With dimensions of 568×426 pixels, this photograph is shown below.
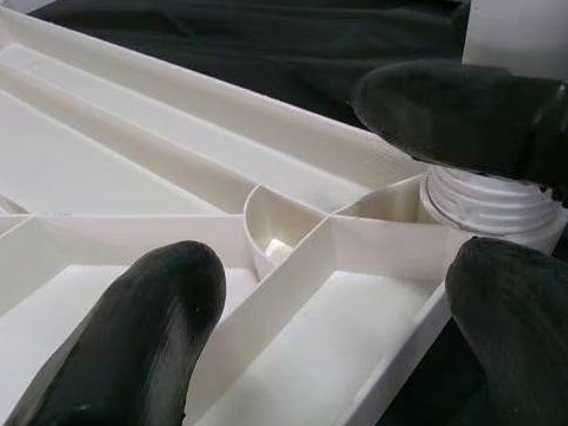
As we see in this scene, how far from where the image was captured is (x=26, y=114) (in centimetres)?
29.0

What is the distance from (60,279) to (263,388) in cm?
10.0

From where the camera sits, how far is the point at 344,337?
0.152 meters

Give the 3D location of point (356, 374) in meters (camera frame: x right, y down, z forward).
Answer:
(0.022, 0.048, 0.142)

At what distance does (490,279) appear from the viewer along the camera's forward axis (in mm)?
83

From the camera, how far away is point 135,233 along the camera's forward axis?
185 millimetres

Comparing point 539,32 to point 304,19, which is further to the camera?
point 304,19

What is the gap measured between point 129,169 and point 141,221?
59 millimetres

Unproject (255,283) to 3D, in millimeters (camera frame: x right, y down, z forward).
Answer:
(-10, 26, 174)

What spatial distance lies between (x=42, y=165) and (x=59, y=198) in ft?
0.105

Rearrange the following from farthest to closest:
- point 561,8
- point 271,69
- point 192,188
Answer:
point 271,69
point 192,188
point 561,8

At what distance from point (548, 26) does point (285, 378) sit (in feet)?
0.379

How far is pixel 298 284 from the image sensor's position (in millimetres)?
160

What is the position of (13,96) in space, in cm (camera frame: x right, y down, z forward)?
(-16.9, -7.3, 30.9)

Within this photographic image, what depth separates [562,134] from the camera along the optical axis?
0.341 feet

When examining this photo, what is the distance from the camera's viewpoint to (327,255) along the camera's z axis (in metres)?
0.168

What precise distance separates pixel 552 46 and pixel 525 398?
8.3 centimetres

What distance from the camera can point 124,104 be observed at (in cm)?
27.5

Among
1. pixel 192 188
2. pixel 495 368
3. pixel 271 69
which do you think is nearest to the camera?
pixel 495 368

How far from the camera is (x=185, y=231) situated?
180 millimetres

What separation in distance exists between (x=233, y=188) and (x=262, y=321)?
0.224ft

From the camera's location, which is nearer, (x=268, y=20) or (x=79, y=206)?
(x=79, y=206)

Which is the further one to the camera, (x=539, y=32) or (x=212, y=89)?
(x=212, y=89)
